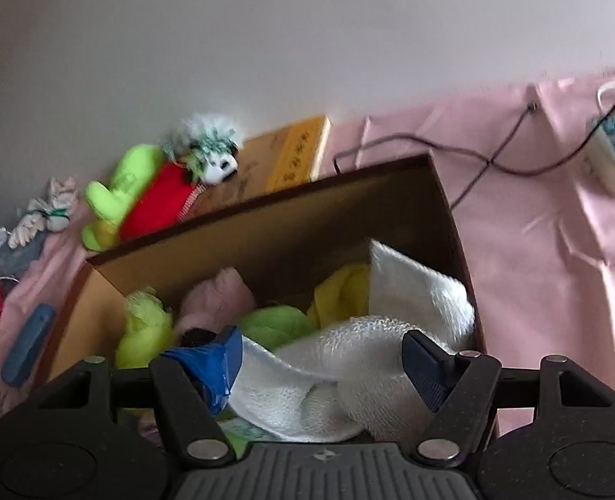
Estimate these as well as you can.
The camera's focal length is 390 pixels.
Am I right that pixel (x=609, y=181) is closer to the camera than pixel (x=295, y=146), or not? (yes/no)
yes
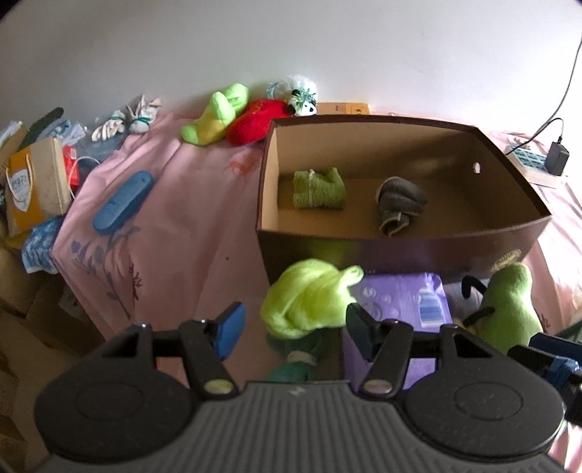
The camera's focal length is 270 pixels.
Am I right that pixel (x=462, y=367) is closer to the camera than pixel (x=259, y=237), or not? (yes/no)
yes
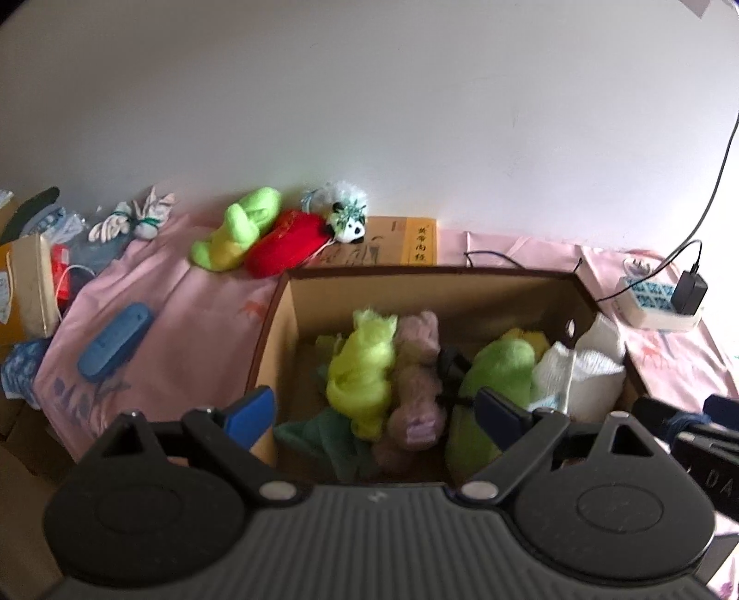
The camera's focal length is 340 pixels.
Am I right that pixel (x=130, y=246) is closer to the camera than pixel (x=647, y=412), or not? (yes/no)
no
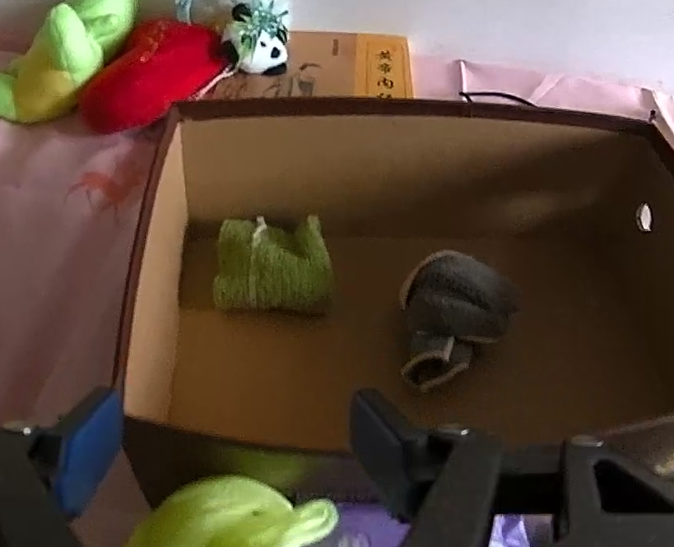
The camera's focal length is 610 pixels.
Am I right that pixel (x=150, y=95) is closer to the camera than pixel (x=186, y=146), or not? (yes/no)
no
